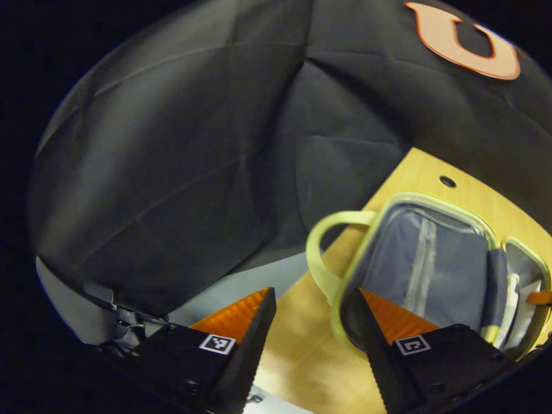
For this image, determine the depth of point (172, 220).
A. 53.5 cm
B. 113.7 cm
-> A
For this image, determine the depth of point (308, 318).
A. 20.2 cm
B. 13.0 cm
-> A
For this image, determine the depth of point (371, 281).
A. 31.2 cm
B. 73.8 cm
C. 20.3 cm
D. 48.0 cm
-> C
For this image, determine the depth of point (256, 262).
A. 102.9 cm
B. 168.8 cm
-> A
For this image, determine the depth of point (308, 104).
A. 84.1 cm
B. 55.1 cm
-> B
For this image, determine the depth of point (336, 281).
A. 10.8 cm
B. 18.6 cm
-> B
